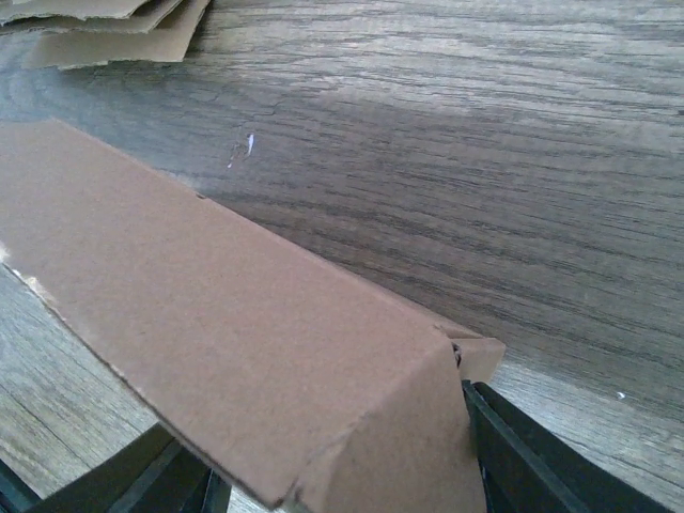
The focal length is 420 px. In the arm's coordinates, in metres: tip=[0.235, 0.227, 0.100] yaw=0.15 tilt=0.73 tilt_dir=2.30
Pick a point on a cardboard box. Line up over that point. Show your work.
Cardboard box: at (302, 378)
Where the gripper would land: (346, 407)
Gap right in the picture ≈ 0.003 m
Gap up in the picture ≈ 0.009 m
Picture right, in the arm's axes = (cos(yaw), sin(yaw)) = (cos(0.15), sin(0.15)) = (0.989, 0.149)
Picture up, in the arm's axes = (-sin(yaw), cos(yaw)) = (-0.149, 0.989)
Move = gap right × picture right + gap up × picture up = 0.003 × (0.989, 0.149) + 0.009 × (-0.149, 0.989) = (0.002, 0.009) m
New position = tip + move = (0.235, 0.227) + (0.002, 0.009) = (0.237, 0.236) m
Length of the move = √(0.002² + 0.009²) = 0.009 m
Lined up to begin with (within 0.02 m)? 0.009 < 0.02, so yes
